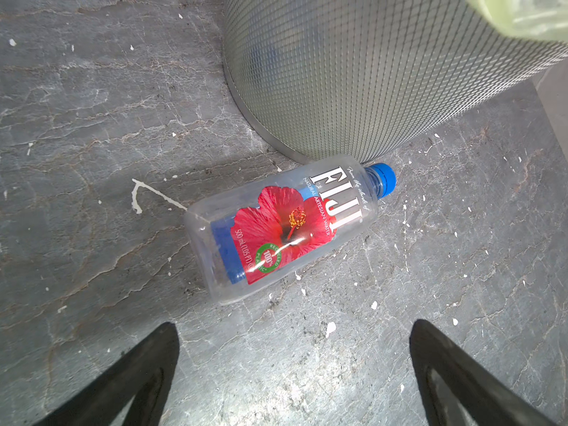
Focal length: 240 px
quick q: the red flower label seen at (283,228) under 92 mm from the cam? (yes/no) no
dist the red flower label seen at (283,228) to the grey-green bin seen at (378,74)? around 9.8 cm
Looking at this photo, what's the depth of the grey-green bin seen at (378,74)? around 12.9 cm
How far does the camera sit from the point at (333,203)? around 16.0 cm
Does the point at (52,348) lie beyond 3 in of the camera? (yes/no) yes
